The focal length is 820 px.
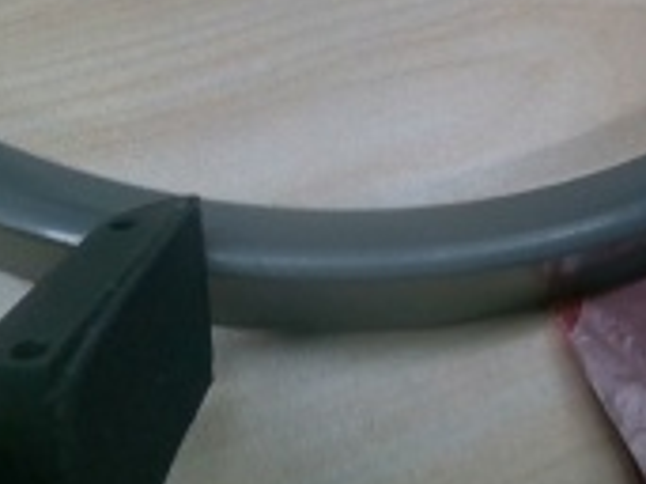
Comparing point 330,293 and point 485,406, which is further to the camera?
point 485,406

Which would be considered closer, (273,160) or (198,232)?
(198,232)

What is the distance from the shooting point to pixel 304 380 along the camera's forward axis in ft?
0.406

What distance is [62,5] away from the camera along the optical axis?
0.140 meters

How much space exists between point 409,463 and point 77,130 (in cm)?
7.3

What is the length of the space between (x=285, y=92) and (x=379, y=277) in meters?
0.052

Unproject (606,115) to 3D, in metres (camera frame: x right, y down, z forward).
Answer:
(0.049, -0.022, 0.137)

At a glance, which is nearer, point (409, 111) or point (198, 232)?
point (198, 232)

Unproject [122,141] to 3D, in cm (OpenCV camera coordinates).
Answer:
(-3.1, -1.6, 13.3)

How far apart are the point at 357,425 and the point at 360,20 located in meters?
0.068

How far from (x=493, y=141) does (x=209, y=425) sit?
0.064 metres

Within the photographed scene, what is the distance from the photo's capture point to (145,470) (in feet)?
0.262

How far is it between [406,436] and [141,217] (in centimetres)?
5.5

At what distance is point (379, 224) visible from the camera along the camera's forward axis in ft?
0.324

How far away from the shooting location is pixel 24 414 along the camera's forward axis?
66 mm

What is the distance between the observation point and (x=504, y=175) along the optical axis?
0.439 ft

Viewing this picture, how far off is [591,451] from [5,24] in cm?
11.5

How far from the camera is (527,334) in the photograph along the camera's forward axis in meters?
0.127

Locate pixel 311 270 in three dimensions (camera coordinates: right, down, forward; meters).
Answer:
(-0.001, 0.003, 0.096)

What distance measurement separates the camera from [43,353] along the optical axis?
6.8cm

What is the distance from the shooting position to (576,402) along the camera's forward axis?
0.407 feet
